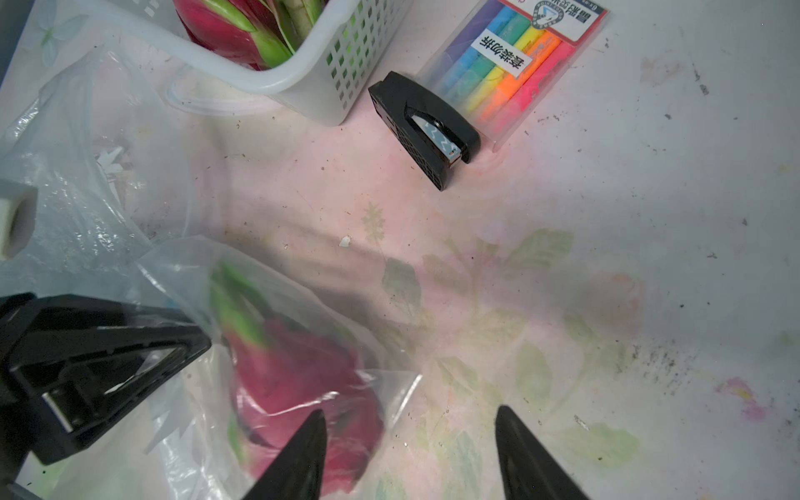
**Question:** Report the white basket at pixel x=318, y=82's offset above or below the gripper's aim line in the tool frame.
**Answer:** Around 104 mm up, I think.

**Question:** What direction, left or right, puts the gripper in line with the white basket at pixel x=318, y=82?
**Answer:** Left, that's it.

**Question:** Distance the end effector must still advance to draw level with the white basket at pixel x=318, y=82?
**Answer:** Around 171 mm forward.

